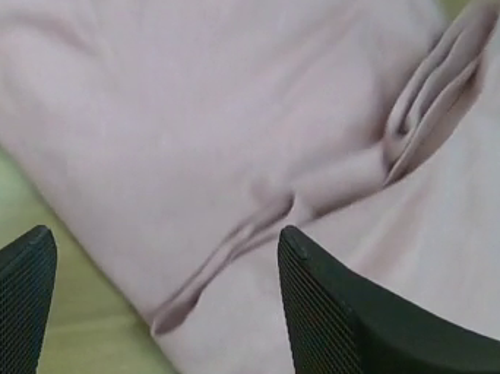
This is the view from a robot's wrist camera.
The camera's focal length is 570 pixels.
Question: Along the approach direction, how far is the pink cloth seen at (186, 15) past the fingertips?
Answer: 17.5 cm.

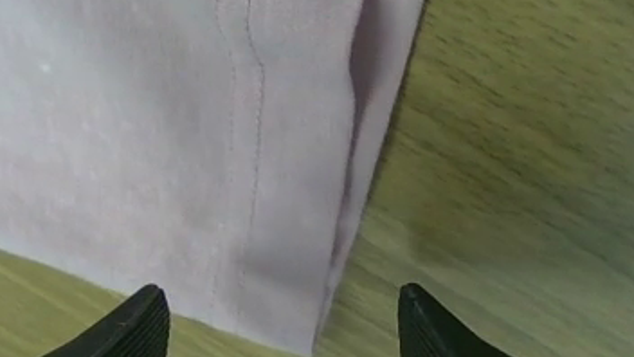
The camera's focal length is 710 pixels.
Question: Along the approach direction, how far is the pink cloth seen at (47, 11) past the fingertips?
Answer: 4.6 cm.

